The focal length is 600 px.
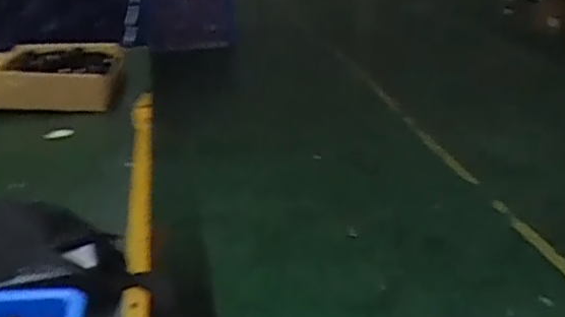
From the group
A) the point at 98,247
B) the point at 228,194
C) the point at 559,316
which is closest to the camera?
the point at 98,247

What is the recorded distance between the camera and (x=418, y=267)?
1869mm

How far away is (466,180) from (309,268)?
0.76 meters

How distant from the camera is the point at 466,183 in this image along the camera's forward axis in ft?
7.16

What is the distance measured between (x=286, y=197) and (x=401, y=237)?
39.2 centimetres

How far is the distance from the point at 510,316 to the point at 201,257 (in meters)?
0.88

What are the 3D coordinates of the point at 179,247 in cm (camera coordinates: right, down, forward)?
(-29.4, 25.3, 170.4)

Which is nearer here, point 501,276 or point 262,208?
point 501,276

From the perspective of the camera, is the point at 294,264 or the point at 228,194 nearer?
the point at 294,264

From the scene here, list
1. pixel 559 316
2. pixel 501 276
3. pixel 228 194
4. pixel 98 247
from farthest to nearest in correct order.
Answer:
pixel 228 194 > pixel 501 276 > pixel 559 316 > pixel 98 247

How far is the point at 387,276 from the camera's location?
1.86 m

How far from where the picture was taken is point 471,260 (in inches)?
72.93

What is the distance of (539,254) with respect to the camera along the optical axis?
5.991 feet

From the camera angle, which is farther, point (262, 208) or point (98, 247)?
point (262, 208)

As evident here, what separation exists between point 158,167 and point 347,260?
27.71 inches

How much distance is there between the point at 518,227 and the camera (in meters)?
1.87

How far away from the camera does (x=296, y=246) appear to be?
180.0 cm

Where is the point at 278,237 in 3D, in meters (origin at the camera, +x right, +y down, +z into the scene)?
(-0.011, 0.237, 1.808)

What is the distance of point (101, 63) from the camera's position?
1.06 meters

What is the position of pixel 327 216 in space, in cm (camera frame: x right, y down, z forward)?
(14.8, 19.1, 197.1)

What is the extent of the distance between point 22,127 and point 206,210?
1.22 metres

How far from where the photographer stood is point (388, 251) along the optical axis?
190.2 centimetres

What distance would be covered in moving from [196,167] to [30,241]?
1.41m
